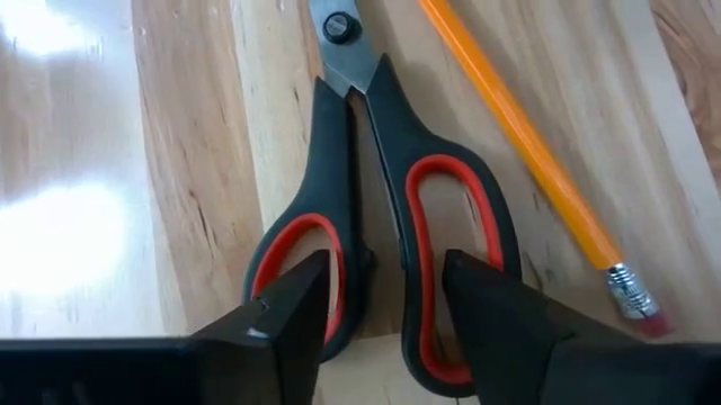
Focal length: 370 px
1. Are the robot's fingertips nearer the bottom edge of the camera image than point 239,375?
no
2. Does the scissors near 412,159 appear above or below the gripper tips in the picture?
above
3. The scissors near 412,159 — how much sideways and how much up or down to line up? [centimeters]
right by 0.4, up by 3.2
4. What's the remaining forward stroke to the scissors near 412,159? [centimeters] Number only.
0.5
